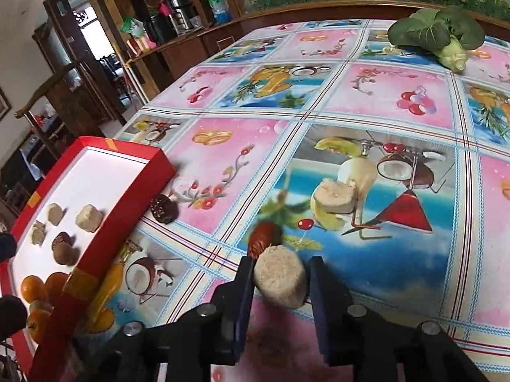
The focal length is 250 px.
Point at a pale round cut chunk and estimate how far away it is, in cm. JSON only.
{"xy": [279, 280], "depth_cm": 10.4}
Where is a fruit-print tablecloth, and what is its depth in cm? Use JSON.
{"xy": [403, 107], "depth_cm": 19.6}
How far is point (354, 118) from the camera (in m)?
0.200
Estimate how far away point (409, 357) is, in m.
0.061
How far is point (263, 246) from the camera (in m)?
0.139
